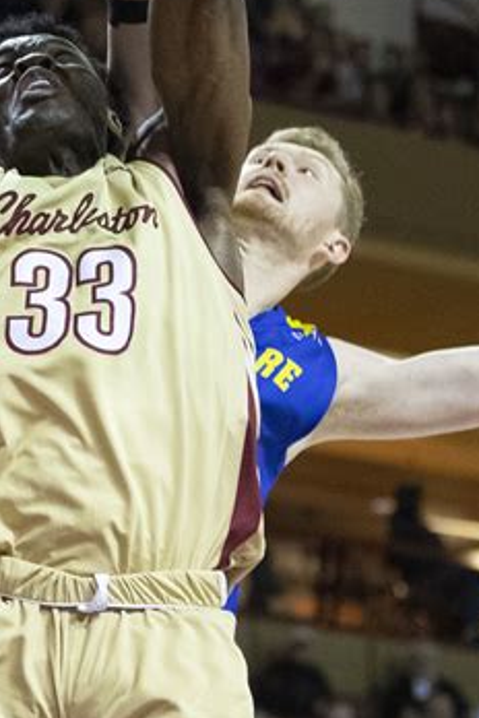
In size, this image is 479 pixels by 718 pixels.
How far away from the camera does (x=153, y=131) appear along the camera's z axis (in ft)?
11.7

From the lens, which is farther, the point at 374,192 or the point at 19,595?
the point at 374,192

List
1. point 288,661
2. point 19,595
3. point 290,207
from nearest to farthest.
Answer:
point 19,595, point 290,207, point 288,661

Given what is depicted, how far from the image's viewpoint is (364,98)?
1613 centimetres

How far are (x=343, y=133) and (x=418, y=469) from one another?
524cm

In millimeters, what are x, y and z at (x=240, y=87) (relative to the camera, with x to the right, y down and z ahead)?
(2, -372, 3413)

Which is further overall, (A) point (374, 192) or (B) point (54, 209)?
(A) point (374, 192)

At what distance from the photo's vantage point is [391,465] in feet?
65.8

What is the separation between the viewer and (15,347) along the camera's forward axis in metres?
3.30

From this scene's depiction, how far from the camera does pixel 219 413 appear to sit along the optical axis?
3.32 metres

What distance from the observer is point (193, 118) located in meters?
3.43

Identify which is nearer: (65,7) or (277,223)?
(277,223)

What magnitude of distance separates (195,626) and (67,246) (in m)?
0.55

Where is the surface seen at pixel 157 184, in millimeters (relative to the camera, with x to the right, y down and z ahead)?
(-113, -241, 3444)

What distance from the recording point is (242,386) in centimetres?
337

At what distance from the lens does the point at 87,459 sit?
3.24m

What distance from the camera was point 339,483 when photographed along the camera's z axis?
1995 centimetres

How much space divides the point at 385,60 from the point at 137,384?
13.9 m

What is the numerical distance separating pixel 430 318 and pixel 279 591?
289 centimetres

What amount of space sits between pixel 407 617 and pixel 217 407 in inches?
471

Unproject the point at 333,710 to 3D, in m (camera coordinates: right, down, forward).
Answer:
(0.48, 1.79, 12.81)

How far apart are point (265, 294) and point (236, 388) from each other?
0.94 meters

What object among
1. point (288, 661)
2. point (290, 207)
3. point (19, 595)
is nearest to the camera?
point (19, 595)
